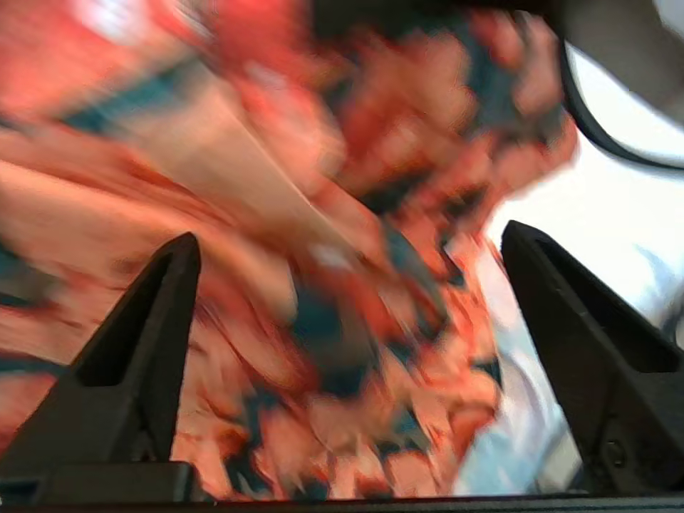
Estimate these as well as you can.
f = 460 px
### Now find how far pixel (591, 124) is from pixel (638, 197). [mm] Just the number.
99

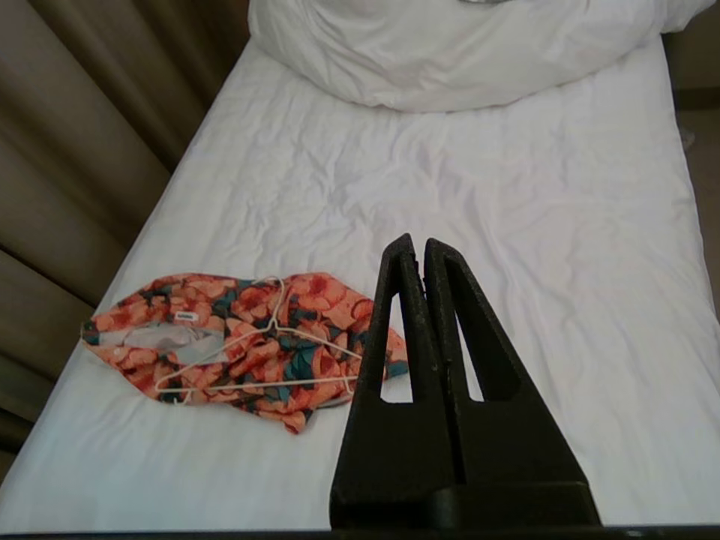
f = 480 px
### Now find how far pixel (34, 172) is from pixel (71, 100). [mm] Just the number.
246

